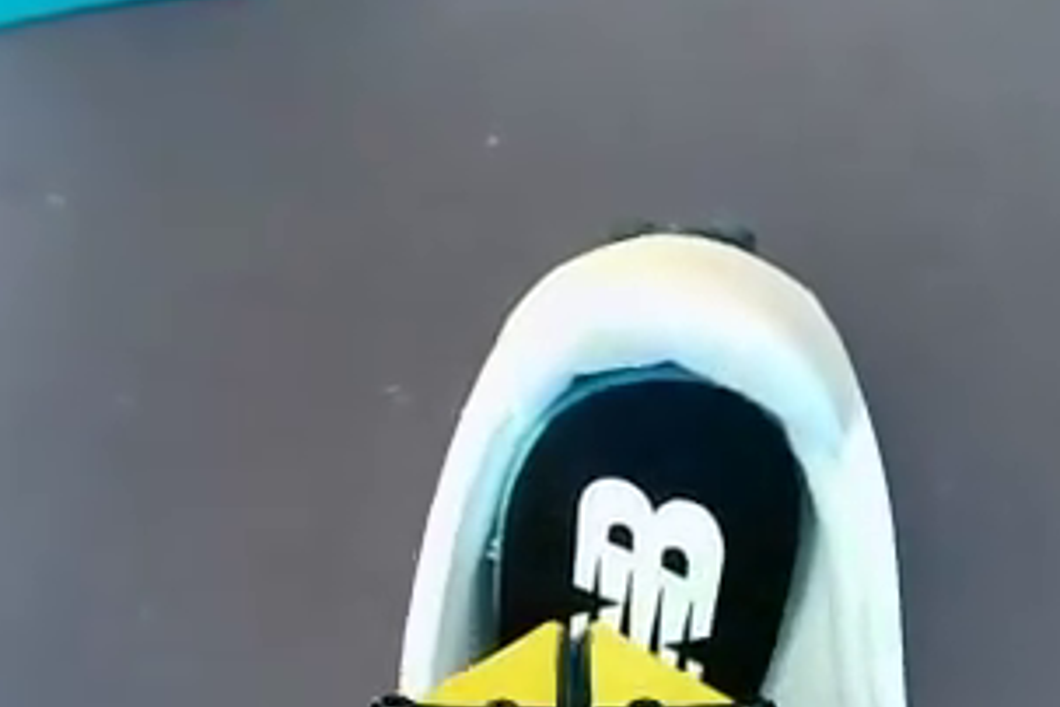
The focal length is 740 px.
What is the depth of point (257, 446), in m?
0.22
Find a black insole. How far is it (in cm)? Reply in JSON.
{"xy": [648, 519], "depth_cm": 12.8}
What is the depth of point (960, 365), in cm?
20.0
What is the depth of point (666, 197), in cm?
21.9
